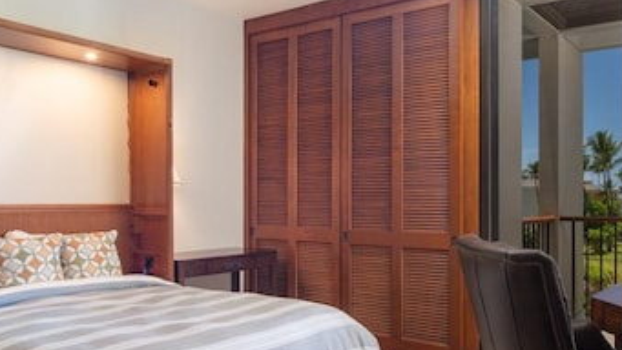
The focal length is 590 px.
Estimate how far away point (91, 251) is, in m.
3.507
